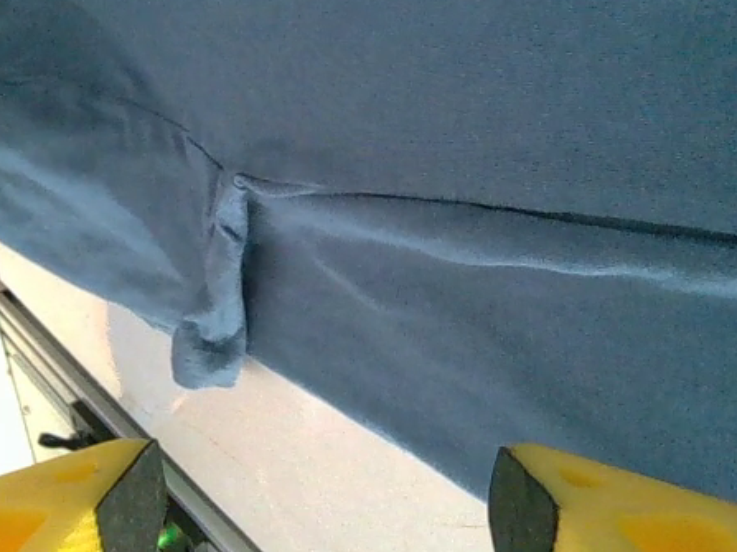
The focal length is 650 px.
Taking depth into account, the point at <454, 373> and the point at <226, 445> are 0.19 metres apart.
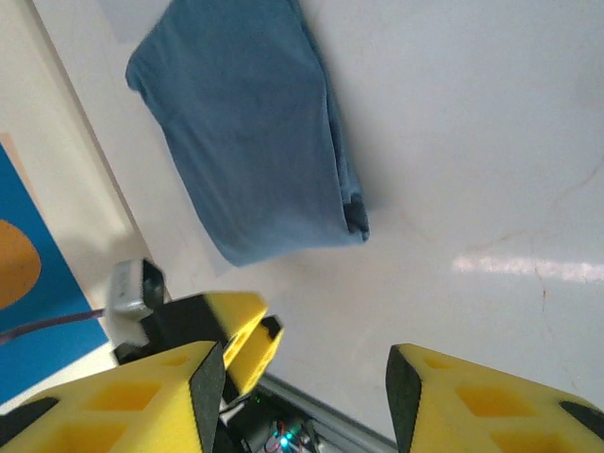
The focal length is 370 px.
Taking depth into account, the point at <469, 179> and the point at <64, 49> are 0.65 metres apart.
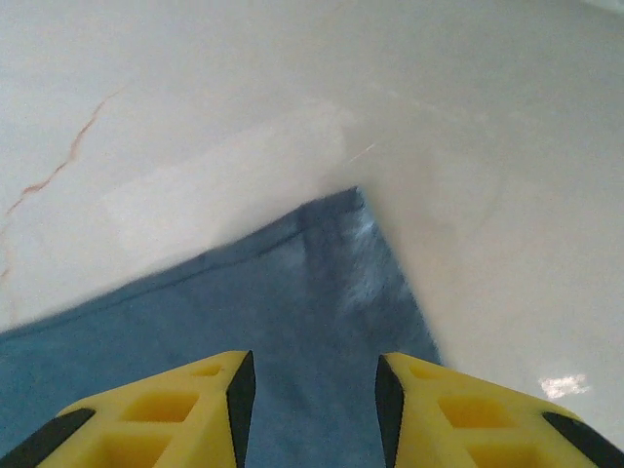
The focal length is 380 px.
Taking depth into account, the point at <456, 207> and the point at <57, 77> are 0.14 metres apart.
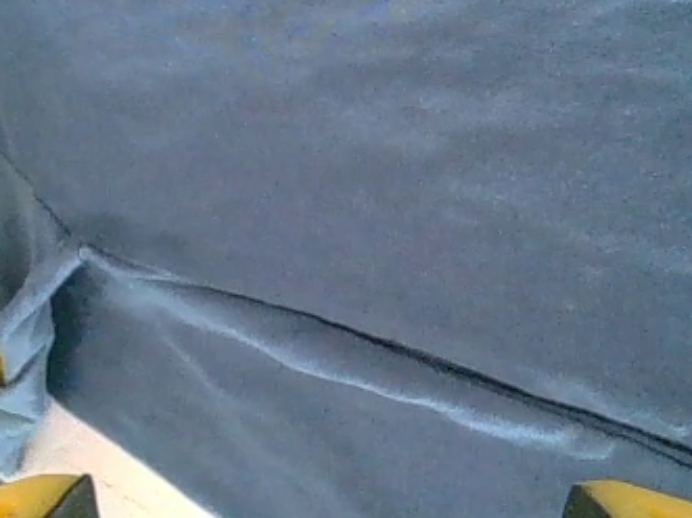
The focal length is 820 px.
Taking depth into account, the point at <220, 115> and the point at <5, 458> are 0.24 metres apart.
